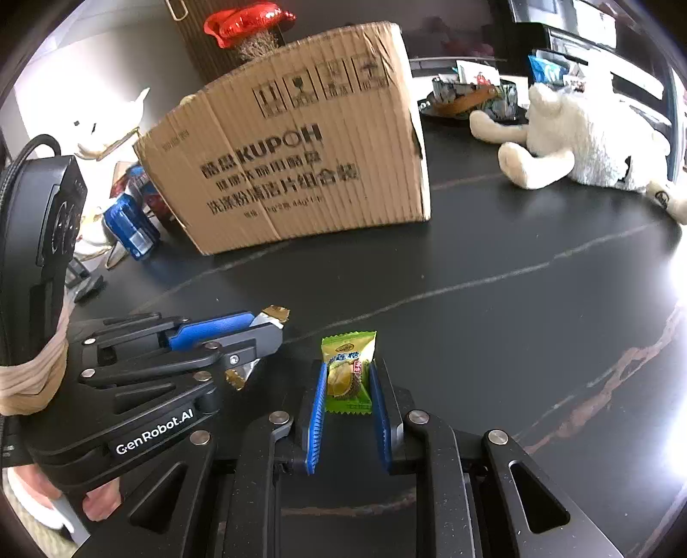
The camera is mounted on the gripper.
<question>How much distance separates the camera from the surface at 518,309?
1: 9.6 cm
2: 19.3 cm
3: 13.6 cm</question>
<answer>3</answer>
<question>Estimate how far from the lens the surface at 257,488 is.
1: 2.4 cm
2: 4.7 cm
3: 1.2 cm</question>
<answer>2</answer>
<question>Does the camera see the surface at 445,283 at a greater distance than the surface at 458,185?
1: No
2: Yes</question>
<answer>1</answer>
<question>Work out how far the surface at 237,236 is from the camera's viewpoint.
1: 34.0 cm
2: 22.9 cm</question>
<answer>2</answer>
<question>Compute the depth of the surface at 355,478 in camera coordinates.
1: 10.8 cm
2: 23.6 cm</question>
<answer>1</answer>
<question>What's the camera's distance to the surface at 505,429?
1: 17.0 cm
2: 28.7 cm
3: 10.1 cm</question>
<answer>3</answer>
